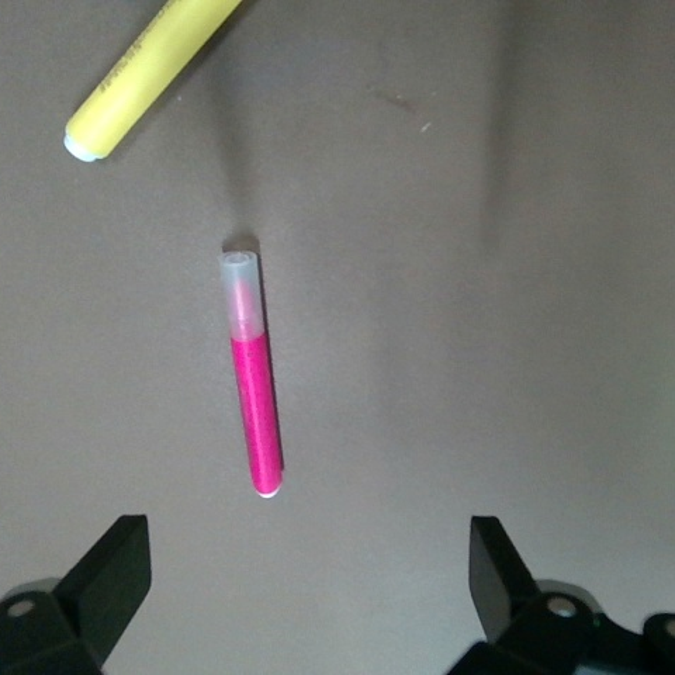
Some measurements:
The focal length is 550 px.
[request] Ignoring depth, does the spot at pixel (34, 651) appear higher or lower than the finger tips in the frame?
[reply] Lower.
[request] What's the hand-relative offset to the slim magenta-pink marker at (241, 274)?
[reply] Left 0.031 m; up 0.085 m; forward 0.063 m.
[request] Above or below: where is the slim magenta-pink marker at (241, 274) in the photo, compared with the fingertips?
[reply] Above.
